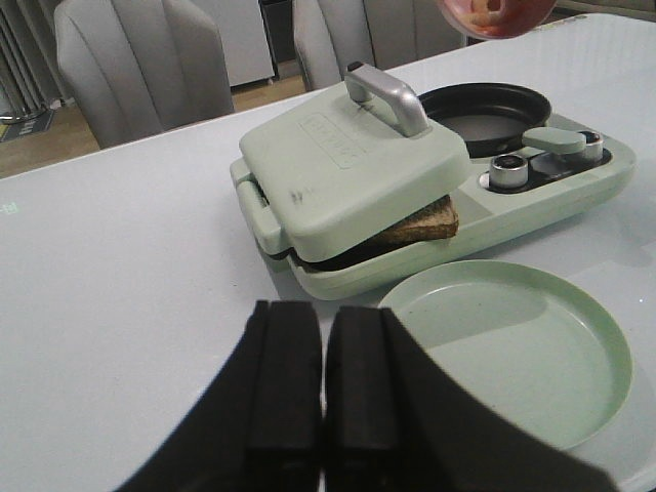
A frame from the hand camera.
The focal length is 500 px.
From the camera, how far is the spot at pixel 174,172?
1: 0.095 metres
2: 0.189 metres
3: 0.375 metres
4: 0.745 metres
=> 4
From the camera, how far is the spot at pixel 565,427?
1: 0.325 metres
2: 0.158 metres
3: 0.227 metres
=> 1
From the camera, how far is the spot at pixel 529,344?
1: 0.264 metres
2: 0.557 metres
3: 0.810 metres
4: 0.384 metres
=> 4
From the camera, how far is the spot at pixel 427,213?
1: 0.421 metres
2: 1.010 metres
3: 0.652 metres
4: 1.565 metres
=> 1
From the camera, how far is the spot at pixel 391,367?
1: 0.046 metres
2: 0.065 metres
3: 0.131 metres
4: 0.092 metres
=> 4
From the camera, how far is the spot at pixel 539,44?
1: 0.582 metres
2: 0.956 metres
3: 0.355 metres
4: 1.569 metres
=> 2
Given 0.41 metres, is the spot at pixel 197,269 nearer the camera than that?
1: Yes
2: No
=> 2
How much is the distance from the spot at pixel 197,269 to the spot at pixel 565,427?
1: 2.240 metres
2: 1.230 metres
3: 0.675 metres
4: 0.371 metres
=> 4
